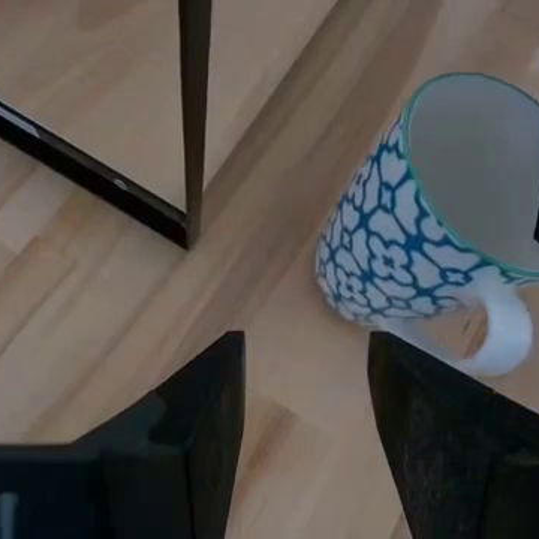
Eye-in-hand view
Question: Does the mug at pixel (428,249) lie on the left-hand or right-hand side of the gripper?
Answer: right

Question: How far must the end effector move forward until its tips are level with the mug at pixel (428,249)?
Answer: 62 millimeters

